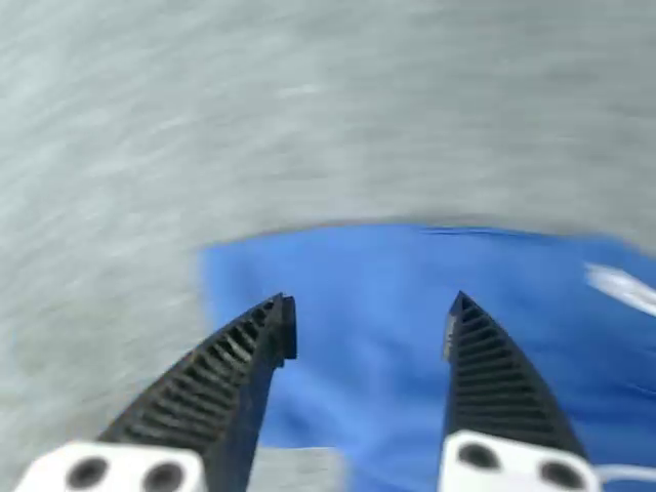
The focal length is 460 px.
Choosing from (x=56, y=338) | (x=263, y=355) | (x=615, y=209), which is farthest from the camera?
(x=56, y=338)

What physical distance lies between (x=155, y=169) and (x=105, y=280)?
6.7 centimetres

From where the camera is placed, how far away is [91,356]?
25.8cm

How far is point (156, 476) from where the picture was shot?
0.241ft

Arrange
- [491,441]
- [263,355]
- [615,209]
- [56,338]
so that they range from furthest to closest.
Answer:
[56,338] → [615,209] → [263,355] → [491,441]

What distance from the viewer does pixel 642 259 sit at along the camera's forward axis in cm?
19.7

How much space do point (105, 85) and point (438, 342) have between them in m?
0.205

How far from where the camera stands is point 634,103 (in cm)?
18.7

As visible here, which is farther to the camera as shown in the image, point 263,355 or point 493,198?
point 493,198

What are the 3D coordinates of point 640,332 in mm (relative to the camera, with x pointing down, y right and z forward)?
(40, 138, 202)

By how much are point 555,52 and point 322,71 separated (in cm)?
9.6

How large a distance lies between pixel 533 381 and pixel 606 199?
13.6 centimetres

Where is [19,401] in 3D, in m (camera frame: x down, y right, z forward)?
(0.094, -0.177, 0.273)

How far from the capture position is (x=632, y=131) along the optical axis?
18.9cm

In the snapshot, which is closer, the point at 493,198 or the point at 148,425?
the point at 148,425

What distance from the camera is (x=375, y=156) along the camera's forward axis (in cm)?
21.0

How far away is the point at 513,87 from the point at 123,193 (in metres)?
0.190

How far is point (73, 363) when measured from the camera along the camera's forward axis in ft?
0.858

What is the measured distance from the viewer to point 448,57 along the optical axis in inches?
7.75

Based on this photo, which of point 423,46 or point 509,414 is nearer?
point 509,414

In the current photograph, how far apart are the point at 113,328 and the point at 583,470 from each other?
23.7cm

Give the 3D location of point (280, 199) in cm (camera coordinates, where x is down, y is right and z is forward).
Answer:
(-2.0, -2.0, 22.2)

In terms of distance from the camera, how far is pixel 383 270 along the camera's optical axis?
0.719 feet
